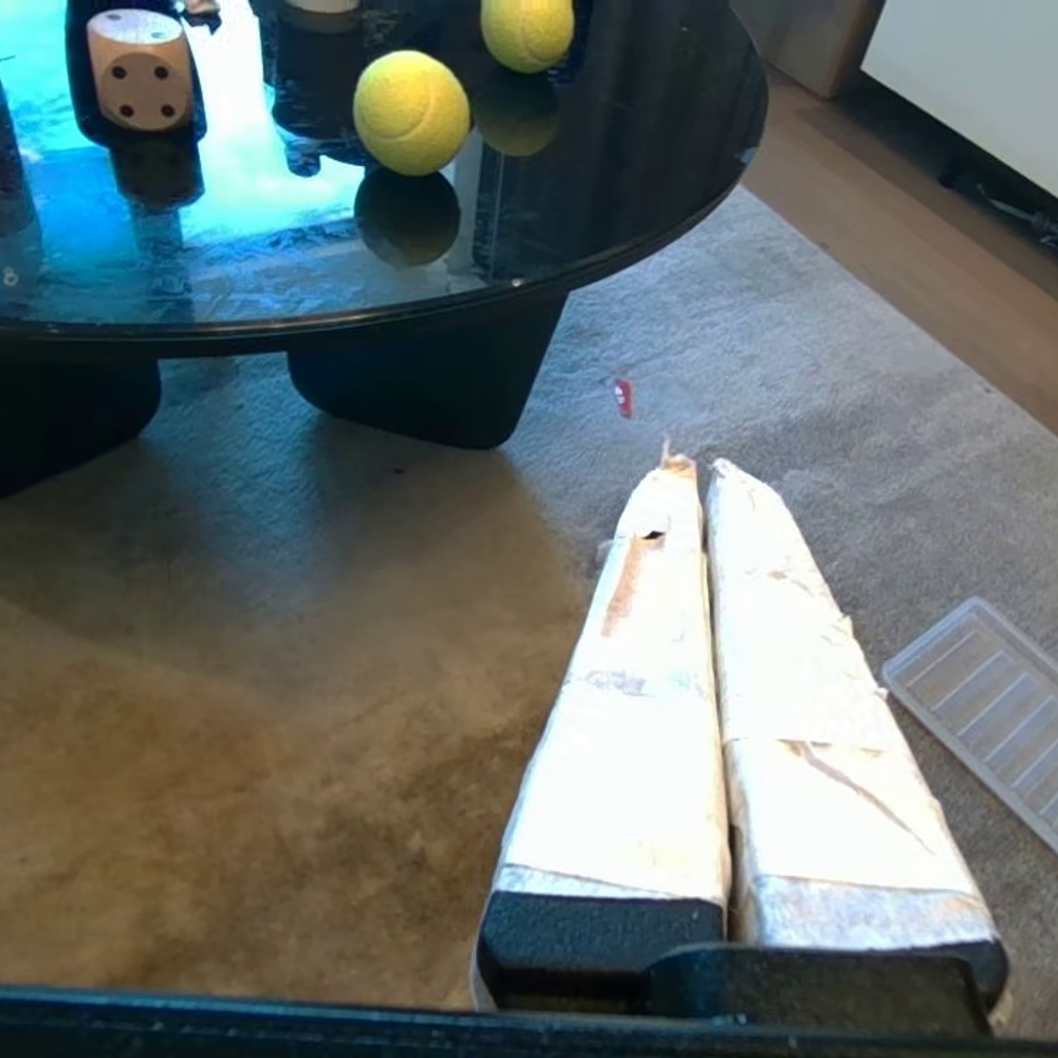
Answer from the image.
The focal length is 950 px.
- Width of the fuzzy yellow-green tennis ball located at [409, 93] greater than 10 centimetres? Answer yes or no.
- no
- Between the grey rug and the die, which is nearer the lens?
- the die
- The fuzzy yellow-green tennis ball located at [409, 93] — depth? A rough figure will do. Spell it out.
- fifty-two centimetres
